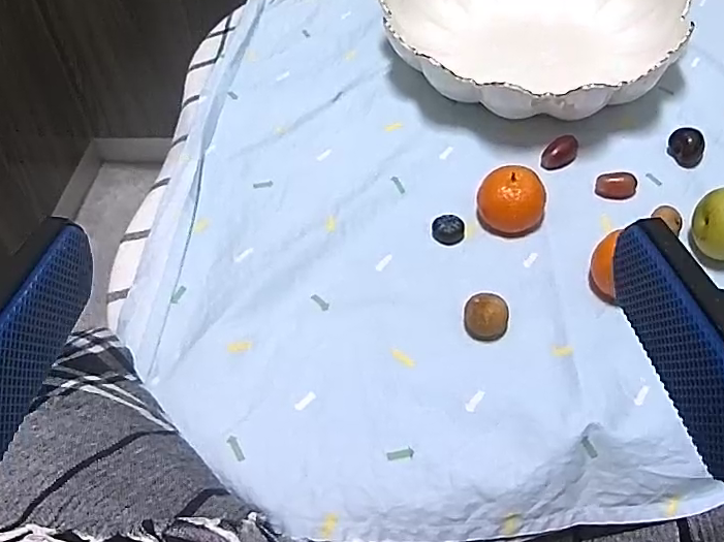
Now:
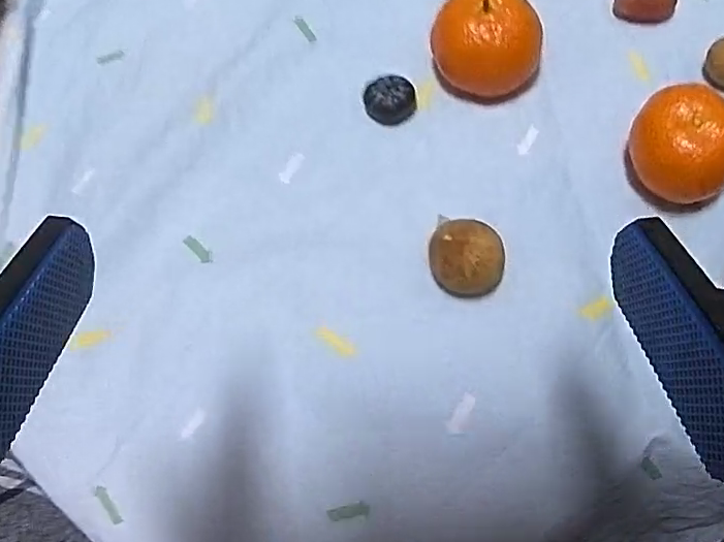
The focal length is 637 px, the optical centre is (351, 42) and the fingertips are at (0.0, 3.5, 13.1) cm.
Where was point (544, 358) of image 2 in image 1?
[528, 375]
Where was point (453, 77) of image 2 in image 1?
[488, 219]
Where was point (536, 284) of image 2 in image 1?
[526, 334]
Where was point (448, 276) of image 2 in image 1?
[474, 321]
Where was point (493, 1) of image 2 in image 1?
[518, 175]
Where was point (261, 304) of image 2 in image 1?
[357, 333]
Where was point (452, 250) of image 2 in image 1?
[479, 306]
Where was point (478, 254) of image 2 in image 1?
[494, 309]
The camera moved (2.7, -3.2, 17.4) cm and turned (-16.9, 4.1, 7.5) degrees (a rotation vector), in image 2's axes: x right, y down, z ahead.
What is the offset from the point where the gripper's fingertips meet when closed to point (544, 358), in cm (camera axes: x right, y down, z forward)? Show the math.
Match in image 1: (528, 375)
Lens distortion: too large to triangulate
Depth ≈ 19.3 cm
Right of the camera ≈ 6.7 cm
Down from the camera ≈ 10.9 cm
From the fingertips = (right, down, depth) − fingertips = (6.7, 10.9, 19.3) − (0.0, 3.5, 13.1) = (6.7, 7.4, 6.2) cm
Is that point where the fingertips would close? no
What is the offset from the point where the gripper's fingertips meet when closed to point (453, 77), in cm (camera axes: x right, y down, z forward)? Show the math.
Match in image 1: (488, 219)
Lens distortion: too large to triangulate
Depth ≈ 25.8 cm
Right of the camera = (x − centre x) × depth / focal length = (453 − 351) × 25.8 / 637 = 4.1 cm
Down from the camera = (y − centre y) × depth / focal length = (77 − 42) × 25.8 / 637 = 1.4 cm
From the fingertips = (right, down, depth) − fingertips = (4.1, 1.4, 25.8) − (0.0, 3.5, 13.1) = (4.1, -2.1, 12.7) cm
Is that point where the fingertips would close? no
